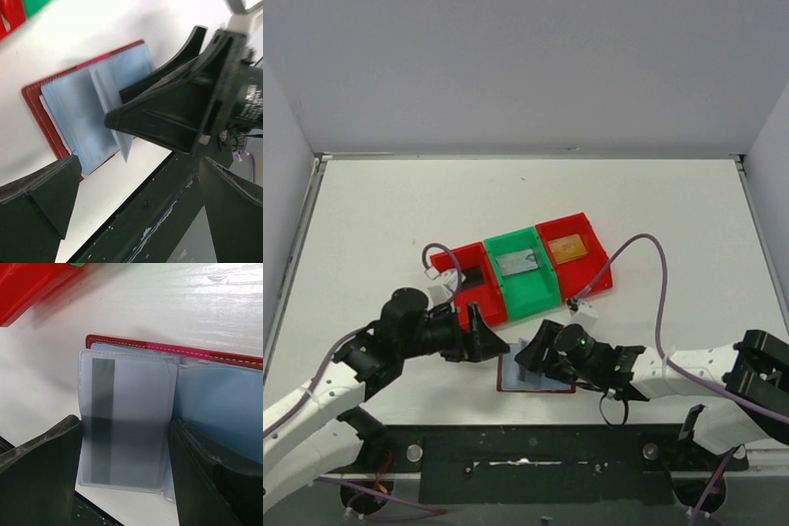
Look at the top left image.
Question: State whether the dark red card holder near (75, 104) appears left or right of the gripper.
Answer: left

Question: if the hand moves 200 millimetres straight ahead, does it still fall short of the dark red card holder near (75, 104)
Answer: no

